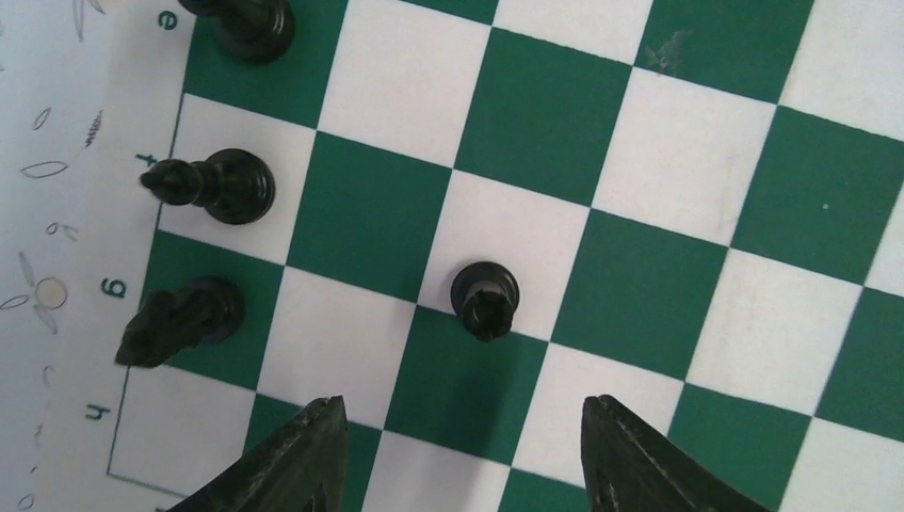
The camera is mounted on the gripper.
<question>What distance is the tiny black chess pawn at (485, 298) from the camera at?</question>
<answer>Approx. 9.8 centimeters</answer>
<question>Horizontal and vertical move so the jaws point at the tiny black chess pawn at (485, 298)?</question>
<answer>0.5 centimeters right, then 2.2 centimeters up</answer>
